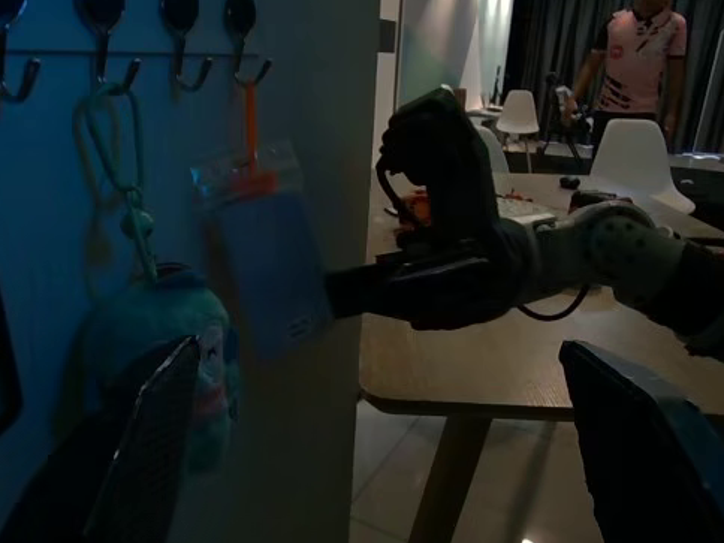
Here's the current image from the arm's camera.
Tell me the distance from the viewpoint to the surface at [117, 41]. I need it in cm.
22.9 centimeters
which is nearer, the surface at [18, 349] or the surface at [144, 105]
The surface at [18, 349]
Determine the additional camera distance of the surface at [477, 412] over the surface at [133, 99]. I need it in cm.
31.6 centimeters
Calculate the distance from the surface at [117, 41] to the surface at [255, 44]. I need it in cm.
9.7 centimeters
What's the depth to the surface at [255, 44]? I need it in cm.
31.3 centimeters
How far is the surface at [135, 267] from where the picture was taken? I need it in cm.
26.3 centimeters
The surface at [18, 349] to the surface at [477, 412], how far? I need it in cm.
42.5 centimeters
